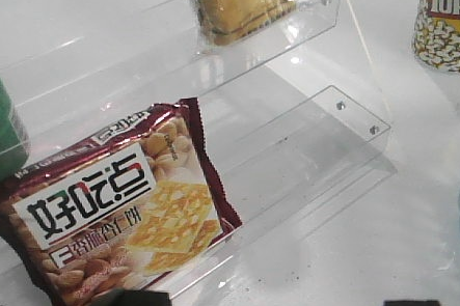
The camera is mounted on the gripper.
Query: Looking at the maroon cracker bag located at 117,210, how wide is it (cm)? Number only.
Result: 13.5
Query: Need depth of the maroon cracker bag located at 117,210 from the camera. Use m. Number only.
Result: 0.324
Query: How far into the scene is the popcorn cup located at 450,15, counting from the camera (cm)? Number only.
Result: 50.8
